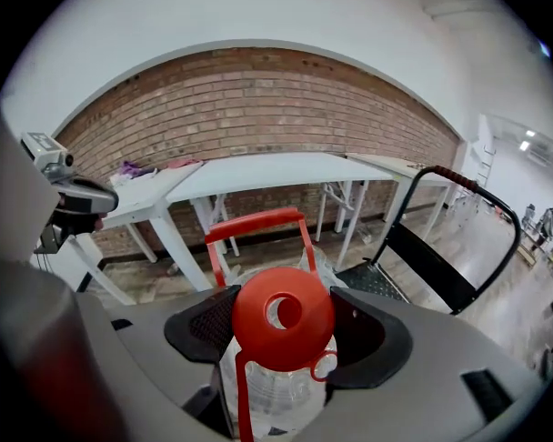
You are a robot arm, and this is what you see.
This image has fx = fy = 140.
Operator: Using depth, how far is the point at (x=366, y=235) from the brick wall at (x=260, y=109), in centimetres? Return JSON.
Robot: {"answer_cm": 131.3}
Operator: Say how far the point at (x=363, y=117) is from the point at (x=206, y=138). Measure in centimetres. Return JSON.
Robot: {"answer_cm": 114.6}
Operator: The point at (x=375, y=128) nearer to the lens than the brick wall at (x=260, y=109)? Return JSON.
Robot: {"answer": false}
